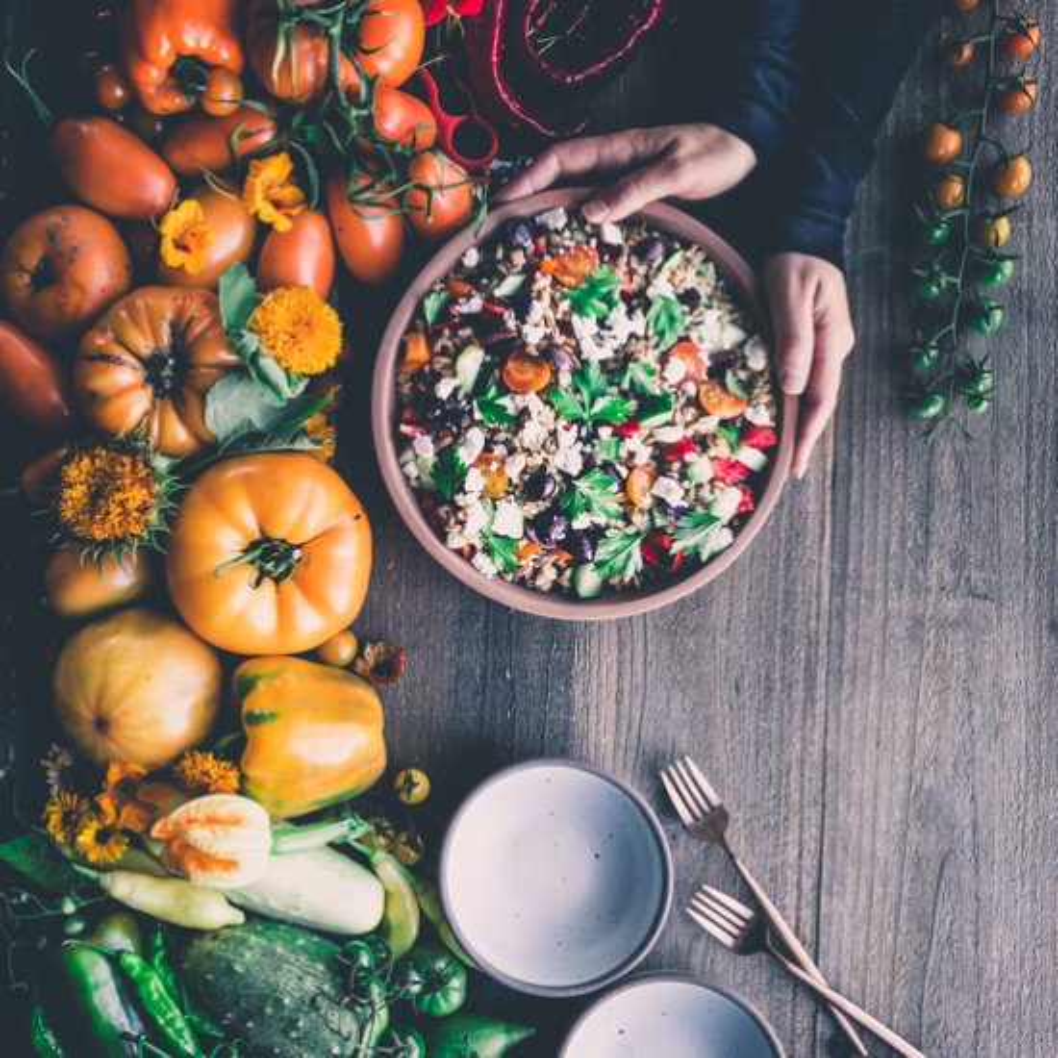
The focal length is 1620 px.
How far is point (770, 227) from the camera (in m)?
0.950
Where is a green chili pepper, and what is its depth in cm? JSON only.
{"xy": [437, 914], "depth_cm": 95.2}
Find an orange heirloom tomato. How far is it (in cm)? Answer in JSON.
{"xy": [270, 554], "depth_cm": 88.7}
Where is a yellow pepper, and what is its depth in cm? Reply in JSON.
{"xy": [306, 733], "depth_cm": 90.1}
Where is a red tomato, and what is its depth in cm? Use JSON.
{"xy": [366, 226], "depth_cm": 90.9}
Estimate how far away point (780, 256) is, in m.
0.937
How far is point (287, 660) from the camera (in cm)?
92.1
